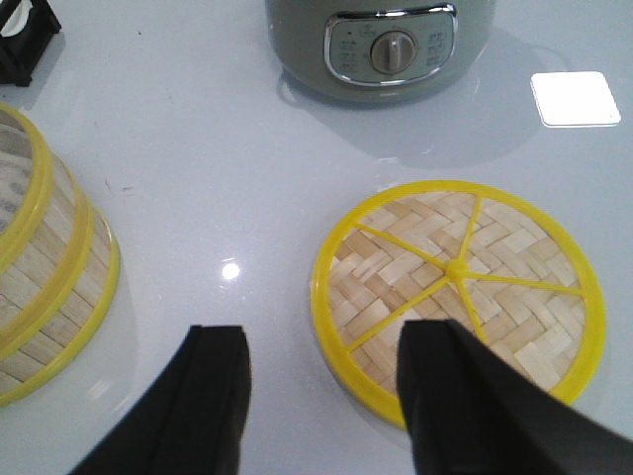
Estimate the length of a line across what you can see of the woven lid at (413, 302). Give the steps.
True size ≈ 21.8 cm
Edge pixels: (313, 317), (594, 277)
Apparent size = √((594 − 313)² + (317 − 277)²) = 284 px
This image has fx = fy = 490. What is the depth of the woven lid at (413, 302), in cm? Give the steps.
Depth = focal length × true size / apparent size = 490 × 21.8 / 284 = 37.6 cm
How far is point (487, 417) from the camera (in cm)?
8.0
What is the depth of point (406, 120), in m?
0.515
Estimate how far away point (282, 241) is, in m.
0.440
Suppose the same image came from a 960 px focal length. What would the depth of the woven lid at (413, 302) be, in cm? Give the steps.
Depth = focal length × true size / apparent size = 960 × 21.8 / 284 = 73.7 cm
